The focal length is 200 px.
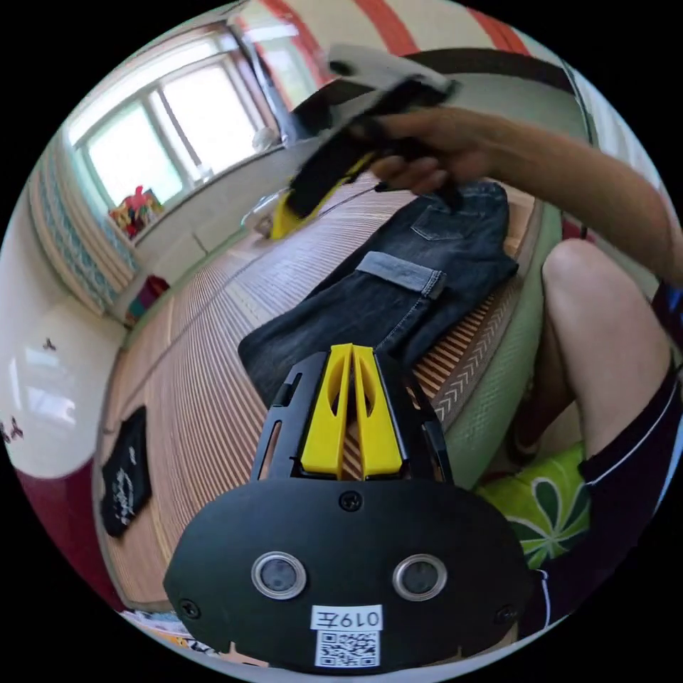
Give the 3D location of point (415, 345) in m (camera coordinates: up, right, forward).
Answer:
(-0.001, 0.109, 0.304)

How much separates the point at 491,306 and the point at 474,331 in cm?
7.1

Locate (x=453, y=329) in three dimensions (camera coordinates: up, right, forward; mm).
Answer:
(27, 187, 318)

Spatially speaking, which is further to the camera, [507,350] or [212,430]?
[212,430]

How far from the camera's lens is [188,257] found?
1.495 metres

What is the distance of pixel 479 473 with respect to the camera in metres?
0.244

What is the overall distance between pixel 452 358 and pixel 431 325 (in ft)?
0.211

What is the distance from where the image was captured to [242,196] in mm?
1557

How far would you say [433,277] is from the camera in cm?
33.9

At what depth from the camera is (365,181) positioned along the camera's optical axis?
44.74 inches

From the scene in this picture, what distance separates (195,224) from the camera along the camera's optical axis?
1.400 m

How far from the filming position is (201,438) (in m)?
0.339

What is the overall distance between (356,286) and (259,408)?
313 millimetres

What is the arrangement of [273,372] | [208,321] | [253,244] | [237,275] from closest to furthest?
1. [273,372]
2. [208,321]
3. [237,275]
4. [253,244]

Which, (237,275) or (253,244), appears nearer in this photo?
(237,275)

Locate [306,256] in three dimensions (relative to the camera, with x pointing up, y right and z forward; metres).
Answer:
(0.295, -0.132, 0.623)

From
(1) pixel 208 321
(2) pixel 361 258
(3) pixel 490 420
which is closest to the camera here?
(3) pixel 490 420

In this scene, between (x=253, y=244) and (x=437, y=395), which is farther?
(x=253, y=244)

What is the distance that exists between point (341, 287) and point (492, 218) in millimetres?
492

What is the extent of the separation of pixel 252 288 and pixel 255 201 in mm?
1782

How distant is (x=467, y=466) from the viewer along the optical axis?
0.232 m

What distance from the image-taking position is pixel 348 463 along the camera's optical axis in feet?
0.814

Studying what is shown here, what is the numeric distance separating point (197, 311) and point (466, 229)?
106.3 cm
